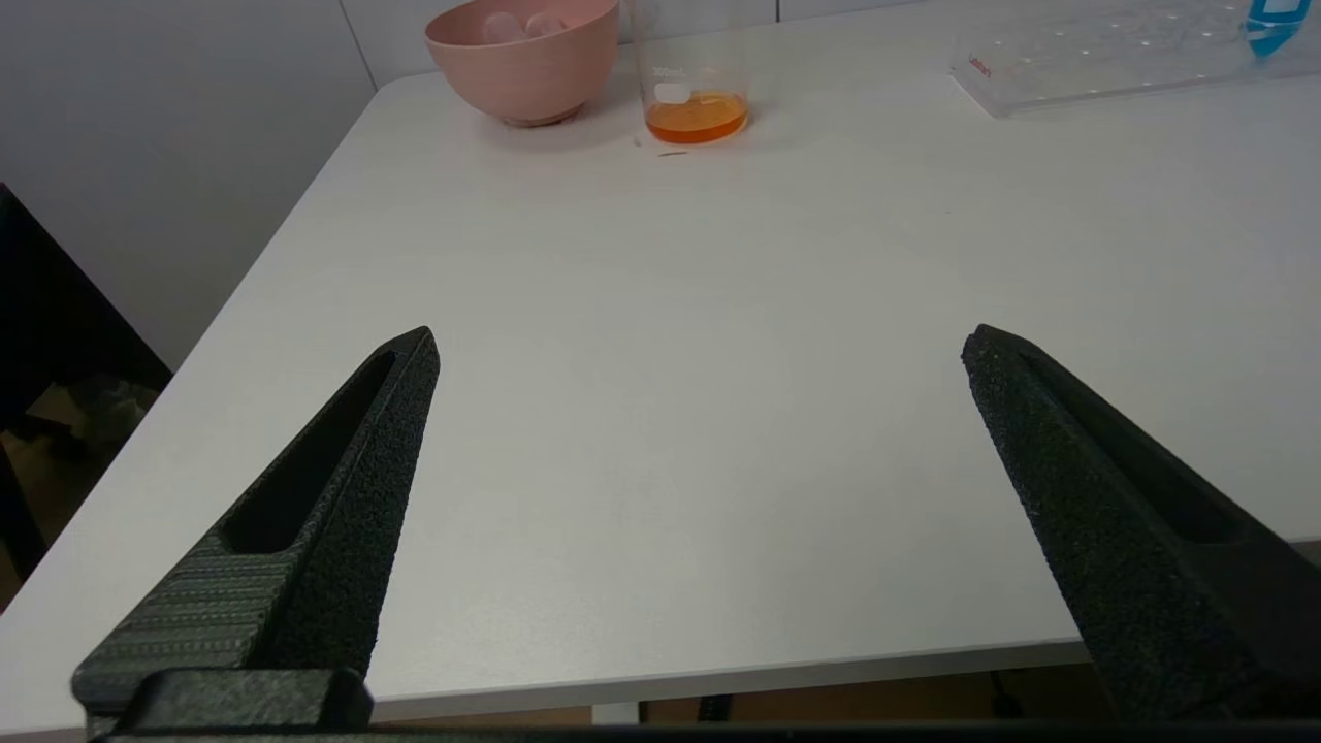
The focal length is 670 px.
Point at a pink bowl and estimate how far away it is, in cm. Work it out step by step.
Location: (524, 81)
Opposite edges: (437, 63), (613, 63)
Apparent span = 613 - 437 = 176 px
Actual span ≈ 12.7 cm
Depth = focal length × actual span / apparent span = 670 × 12.7 / 176 = 48.3 cm
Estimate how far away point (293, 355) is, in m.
0.356
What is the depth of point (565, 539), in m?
0.254
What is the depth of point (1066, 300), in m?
0.306
